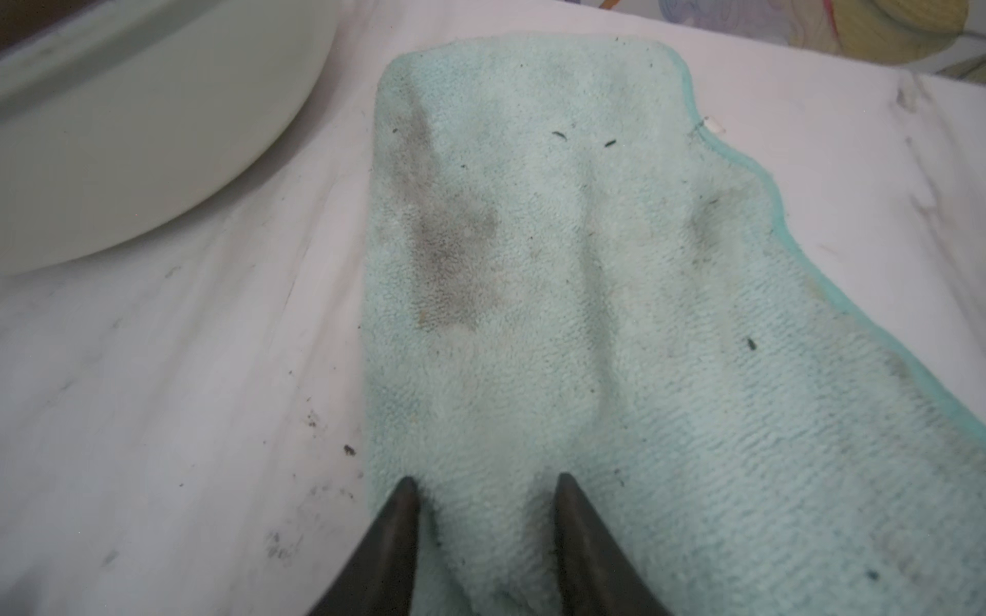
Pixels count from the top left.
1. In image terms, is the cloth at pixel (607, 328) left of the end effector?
Nope
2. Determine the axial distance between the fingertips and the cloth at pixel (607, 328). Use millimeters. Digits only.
33
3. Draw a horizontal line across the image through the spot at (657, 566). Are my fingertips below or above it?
Above
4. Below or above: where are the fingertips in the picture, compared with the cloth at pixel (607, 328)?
Below
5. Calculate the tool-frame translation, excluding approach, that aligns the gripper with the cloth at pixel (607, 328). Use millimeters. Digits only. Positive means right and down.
(38, -30)
